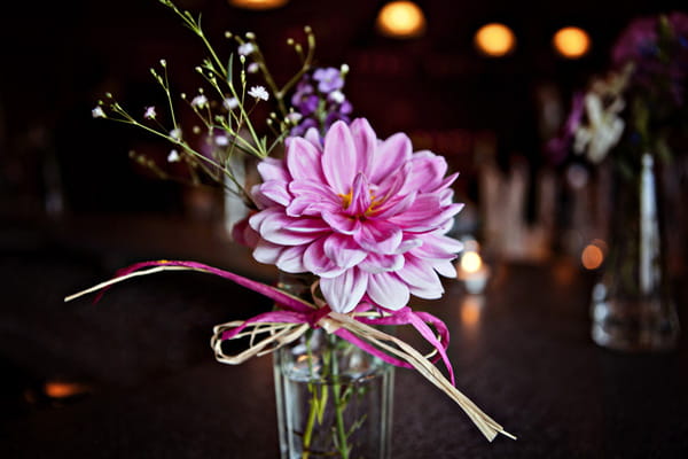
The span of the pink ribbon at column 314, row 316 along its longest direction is 7 in.
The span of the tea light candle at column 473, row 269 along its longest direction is 2 in.
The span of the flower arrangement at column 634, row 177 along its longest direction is 11 in.
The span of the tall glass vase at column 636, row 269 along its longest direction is 7 in.
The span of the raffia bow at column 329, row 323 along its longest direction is 10 in.
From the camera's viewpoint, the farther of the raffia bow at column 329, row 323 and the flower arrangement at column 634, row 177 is the flower arrangement.
